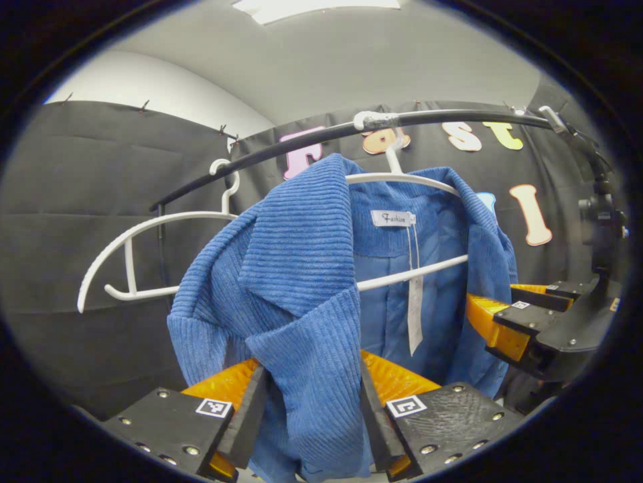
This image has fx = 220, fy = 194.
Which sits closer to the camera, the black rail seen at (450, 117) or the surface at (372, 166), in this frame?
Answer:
The black rail seen at (450, 117) is closer.
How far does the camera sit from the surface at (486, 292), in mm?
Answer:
175 millimetres, roughly.
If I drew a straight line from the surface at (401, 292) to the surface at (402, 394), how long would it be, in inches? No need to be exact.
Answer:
~5 inches
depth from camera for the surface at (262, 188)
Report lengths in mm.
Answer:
That's 1072 millimetres.
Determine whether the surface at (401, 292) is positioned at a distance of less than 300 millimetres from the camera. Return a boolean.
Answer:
True
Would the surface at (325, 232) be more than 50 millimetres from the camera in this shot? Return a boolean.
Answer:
True
